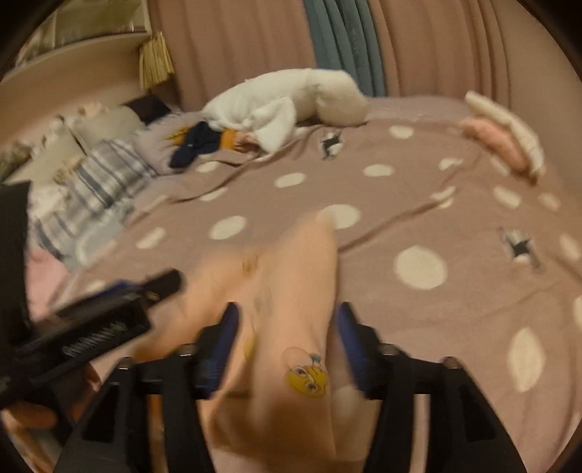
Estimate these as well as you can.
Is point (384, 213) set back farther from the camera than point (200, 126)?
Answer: no
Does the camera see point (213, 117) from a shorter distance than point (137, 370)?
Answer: no
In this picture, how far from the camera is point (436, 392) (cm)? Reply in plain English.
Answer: About 6.0 cm from the camera.
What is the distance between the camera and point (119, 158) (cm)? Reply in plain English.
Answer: 67.6 cm.
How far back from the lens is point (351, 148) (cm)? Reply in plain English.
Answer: I'd estimate 49.5 cm.
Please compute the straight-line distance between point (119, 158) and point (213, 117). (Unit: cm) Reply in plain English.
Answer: About 44.8 cm apart.
